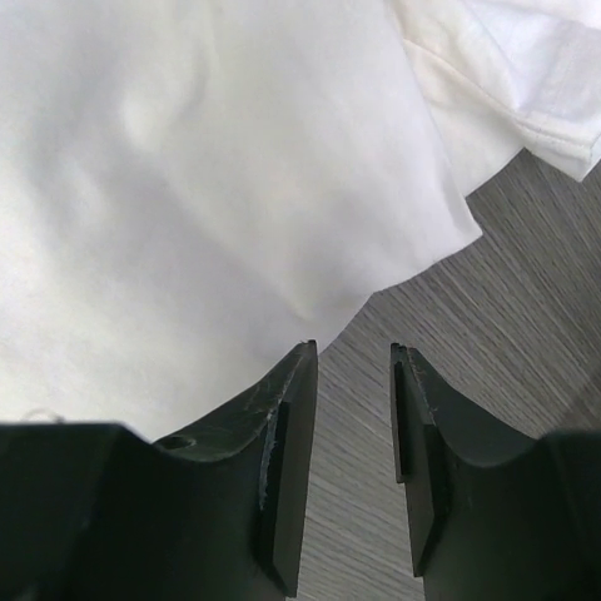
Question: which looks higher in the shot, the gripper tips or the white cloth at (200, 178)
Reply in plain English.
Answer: The white cloth at (200, 178) is higher in the shot.

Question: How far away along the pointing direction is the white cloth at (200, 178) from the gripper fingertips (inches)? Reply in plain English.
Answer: Looking down the gripper's axis, the fingertips are behind the white cloth at (200, 178) by 1.7 in.

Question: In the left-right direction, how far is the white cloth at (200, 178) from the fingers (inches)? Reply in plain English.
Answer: The side offset from the fingertips to the white cloth at (200, 178) works out to 1.9 in left.

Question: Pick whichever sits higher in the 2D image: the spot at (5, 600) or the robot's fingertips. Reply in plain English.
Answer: In the 2D image, the robot's fingertips appear higher than the spot at (5, 600).

